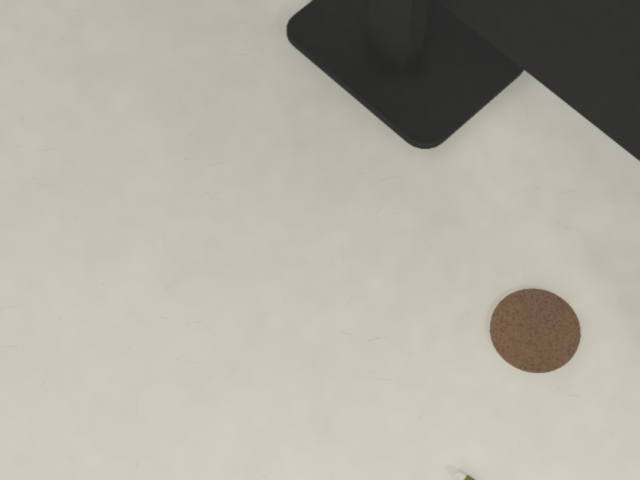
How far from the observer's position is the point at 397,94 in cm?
137.0

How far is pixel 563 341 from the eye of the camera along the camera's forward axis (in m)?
1.250

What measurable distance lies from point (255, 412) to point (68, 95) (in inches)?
15.91

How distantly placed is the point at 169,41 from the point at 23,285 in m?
0.315

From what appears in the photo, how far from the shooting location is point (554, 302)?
126.8cm

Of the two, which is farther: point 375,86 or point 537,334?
point 375,86

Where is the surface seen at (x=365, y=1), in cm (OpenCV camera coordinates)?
(4.9, -25.7, 142.5)

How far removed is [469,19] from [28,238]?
1.578 feet

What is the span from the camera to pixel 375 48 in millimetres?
1393

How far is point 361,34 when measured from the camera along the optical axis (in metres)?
1.405

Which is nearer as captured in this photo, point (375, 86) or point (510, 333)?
point (510, 333)

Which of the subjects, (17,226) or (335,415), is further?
(17,226)

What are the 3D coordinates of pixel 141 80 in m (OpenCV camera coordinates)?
(-0.188, -0.168, 1.390)

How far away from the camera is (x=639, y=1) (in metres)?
1.058

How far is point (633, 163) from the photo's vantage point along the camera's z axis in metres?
1.344

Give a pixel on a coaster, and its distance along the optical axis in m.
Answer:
[535, 330], 1.255 m

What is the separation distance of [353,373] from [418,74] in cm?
33.8

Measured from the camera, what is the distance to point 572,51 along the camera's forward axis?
1173mm
